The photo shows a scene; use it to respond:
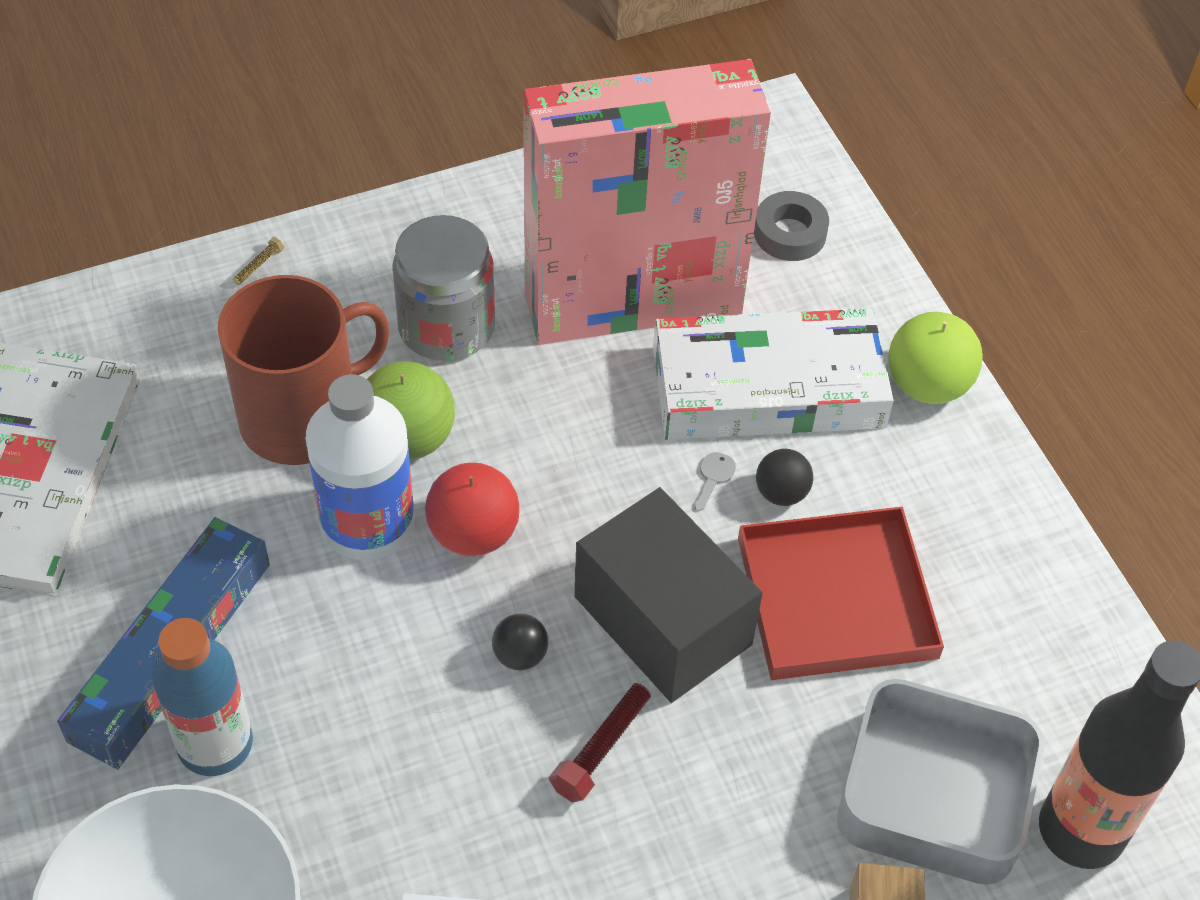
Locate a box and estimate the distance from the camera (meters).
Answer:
[771, 374], 1.450 meters

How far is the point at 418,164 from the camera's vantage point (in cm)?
272.6

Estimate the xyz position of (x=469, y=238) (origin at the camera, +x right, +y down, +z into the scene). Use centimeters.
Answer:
(-9.9, -16.1, 144.4)

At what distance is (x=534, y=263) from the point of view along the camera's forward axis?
4.740 feet

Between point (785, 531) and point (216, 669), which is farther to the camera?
point (785, 531)

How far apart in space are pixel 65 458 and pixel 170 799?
30.8cm

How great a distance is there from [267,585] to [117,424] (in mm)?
186

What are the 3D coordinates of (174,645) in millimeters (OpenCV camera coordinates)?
(-265, 122, 1182)

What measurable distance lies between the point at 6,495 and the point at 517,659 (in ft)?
1.315

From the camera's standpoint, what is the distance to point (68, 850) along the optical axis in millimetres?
1204

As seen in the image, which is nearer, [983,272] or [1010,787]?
[1010,787]

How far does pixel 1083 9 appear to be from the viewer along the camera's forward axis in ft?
9.688

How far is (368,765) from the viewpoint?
129.5 cm

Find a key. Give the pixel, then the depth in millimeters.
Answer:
[714, 475], 1436 millimeters

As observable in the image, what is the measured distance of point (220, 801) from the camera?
1.226m

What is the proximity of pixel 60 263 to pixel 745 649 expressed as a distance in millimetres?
1558

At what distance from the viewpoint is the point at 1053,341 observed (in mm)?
2573

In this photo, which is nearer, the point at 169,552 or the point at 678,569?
the point at 678,569

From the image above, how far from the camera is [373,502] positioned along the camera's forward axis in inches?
52.31
